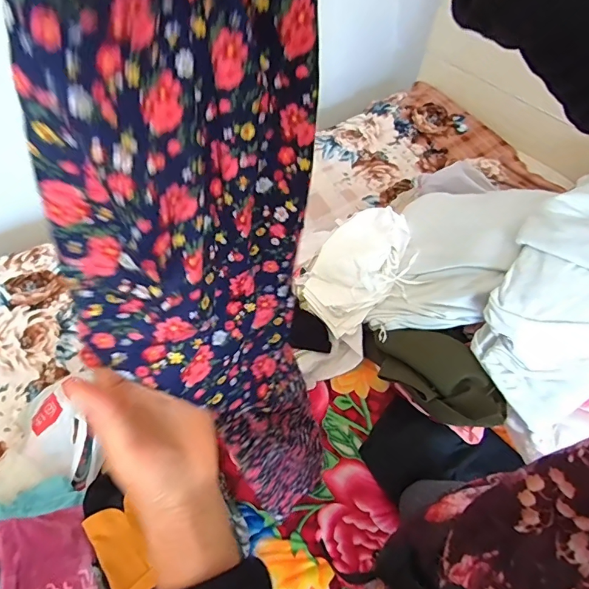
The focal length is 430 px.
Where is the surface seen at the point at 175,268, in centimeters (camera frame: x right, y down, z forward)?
(-6.7, -1.5, 24.5)

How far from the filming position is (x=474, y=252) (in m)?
0.966

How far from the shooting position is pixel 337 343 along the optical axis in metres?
1.065

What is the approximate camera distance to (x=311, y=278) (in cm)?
109.7

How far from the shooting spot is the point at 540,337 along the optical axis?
0.837 m

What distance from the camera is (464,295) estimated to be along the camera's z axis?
0.927m

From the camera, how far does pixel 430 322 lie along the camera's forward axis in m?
0.971

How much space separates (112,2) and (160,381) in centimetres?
20.4

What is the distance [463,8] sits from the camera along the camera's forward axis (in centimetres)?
24.4

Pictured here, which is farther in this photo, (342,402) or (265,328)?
(342,402)

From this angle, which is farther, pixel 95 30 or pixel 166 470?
pixel 166 470

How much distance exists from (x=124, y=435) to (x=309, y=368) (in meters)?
0.827

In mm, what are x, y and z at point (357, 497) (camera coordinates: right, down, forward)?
(132, 420, 905)

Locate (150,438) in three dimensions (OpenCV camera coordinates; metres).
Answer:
(-0.091, 0.091, 0.276)

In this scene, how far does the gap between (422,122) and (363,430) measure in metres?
1.243

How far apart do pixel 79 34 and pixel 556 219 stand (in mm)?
929

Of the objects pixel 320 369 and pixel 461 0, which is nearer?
pixel 461 0

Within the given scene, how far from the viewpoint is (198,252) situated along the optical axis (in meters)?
0.243

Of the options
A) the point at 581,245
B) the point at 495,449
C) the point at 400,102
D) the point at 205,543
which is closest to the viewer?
the point at 205,543

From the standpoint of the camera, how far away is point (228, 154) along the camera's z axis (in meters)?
0.246

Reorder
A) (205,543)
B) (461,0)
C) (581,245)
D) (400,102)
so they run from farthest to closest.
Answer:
(400,102), (581,245), (205,543), (461,0)

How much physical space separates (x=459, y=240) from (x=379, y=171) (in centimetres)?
67.2

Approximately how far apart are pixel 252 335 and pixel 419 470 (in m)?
0.797
